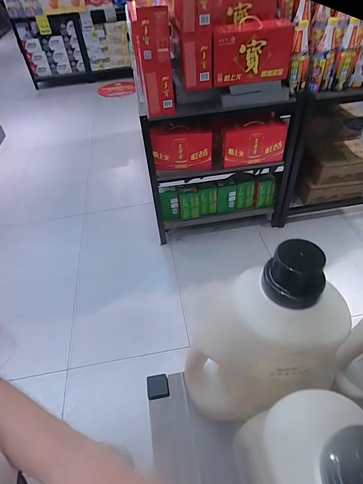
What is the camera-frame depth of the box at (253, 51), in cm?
123.0
